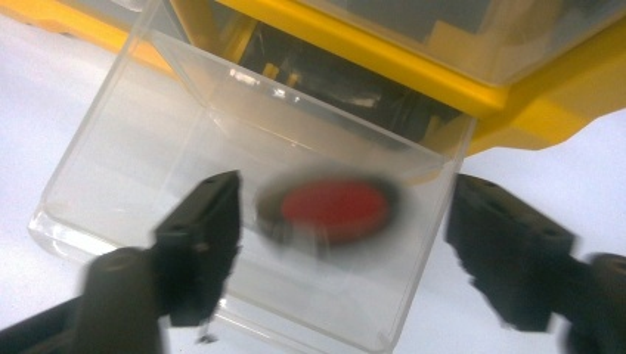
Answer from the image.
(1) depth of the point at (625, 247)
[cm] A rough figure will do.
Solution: Approx. 22 cm.
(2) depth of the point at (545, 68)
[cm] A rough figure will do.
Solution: Approx. 8 cm.
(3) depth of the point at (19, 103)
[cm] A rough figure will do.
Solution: Approx. 20 cm.
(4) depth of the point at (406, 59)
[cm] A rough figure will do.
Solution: Approx. 10 cm.
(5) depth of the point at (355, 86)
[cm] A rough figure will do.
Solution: Approx. 20 cm.
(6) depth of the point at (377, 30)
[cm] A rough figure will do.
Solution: Approx. 9 cm.
